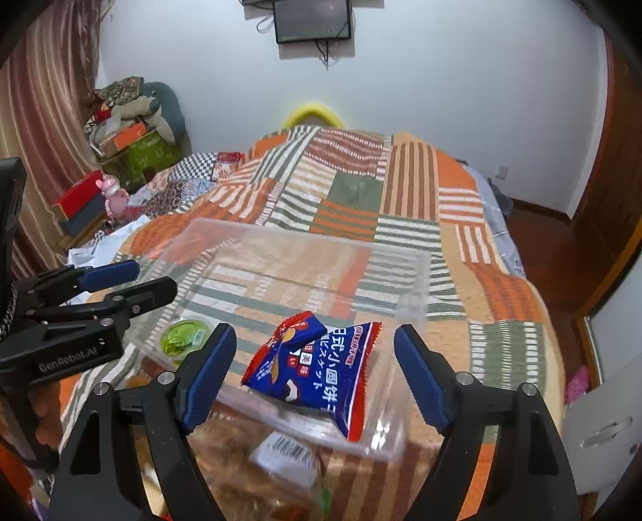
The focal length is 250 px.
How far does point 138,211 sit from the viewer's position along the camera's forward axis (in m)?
0.774

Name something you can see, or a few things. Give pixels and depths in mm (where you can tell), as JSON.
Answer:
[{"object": "patchwork bedspread", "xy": [401, 188], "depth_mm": 499}, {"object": "clear plastic bin", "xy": [304, 240]}, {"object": "green jelly cup", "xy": [183, 339], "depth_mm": 191}]

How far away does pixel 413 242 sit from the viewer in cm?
40.6

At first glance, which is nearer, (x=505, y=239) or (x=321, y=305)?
(x=321, y=305)

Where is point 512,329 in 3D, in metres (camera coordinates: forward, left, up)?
(0.183, -0.197, -0.063)

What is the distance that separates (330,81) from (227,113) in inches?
26.54

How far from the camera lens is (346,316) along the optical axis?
243 millimetres

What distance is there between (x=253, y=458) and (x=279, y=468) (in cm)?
1.5

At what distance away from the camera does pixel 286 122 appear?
4.243ft

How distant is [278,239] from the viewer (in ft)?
1.207

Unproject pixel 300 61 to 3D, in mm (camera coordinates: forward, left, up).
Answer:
(1016, 74, 1127)

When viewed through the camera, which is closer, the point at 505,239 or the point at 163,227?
the point at 163,227

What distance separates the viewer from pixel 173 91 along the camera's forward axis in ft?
3.780

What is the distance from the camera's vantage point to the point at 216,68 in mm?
1061

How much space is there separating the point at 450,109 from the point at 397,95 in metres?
0.325

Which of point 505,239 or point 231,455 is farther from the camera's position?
point 505,239

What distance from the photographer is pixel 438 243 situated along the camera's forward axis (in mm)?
398

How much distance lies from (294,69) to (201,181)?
84.7 cm
